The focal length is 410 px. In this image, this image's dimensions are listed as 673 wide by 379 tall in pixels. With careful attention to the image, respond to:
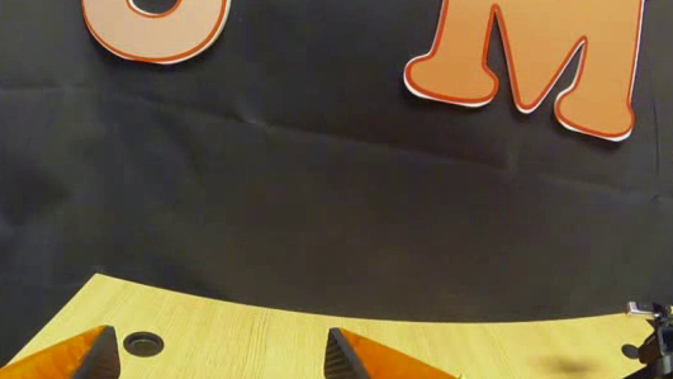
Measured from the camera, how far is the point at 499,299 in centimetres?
60.8

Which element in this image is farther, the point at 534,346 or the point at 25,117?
the point at 534,346

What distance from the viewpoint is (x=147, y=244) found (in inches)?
22.62

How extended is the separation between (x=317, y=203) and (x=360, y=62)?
21.3 cm

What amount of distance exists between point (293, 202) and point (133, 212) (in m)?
0.249

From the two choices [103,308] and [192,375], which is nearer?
[192,375]

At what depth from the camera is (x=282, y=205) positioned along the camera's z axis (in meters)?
0.544

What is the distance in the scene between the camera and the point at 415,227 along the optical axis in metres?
0.557

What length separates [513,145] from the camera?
505mm

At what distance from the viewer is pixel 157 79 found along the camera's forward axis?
1.592 ft

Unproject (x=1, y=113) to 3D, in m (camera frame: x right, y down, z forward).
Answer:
(-0.495, -0.127, 0.446)

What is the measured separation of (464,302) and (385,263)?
0.560 feet

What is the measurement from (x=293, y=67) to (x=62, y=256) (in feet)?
1.694

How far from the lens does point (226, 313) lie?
0.579m

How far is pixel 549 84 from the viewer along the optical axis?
1.524ft

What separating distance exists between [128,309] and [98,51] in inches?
17.58

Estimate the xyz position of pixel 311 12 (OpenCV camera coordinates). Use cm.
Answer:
(-2.0, -23.9, 44.4)

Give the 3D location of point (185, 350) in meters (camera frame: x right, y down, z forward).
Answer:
(-0.188, 0.252, 0.481)

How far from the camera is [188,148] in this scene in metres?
0.519

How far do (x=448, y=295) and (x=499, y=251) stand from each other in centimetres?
11.5
